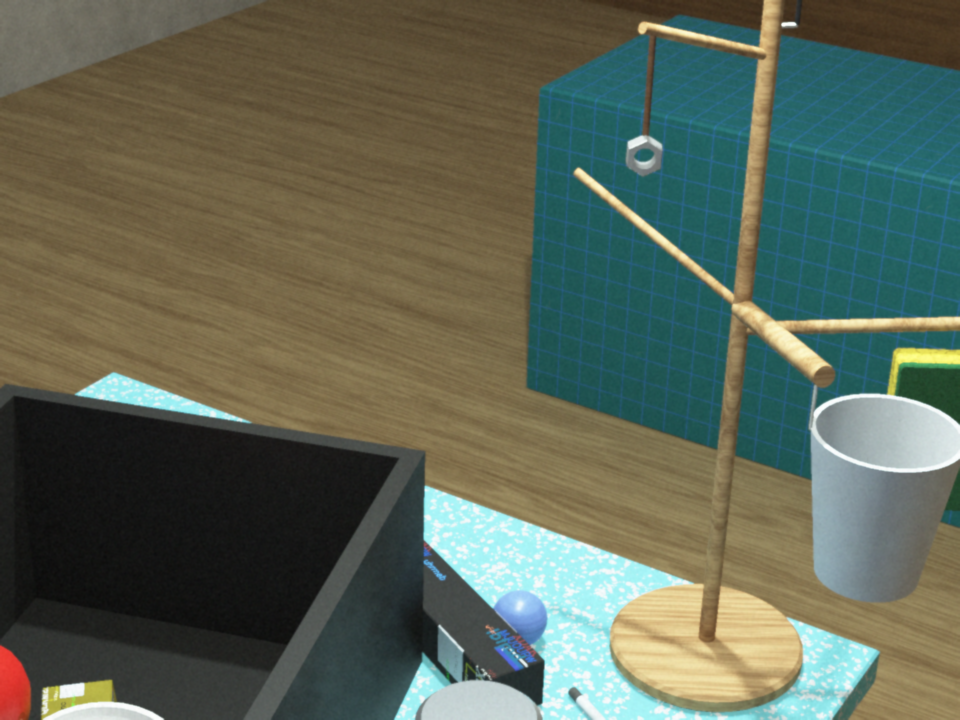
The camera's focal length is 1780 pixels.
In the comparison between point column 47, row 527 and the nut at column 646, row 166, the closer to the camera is the nut at column 646, row 166.
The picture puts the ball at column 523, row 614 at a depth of 1.23 metres.
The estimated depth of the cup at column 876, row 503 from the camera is 1.02 metres.
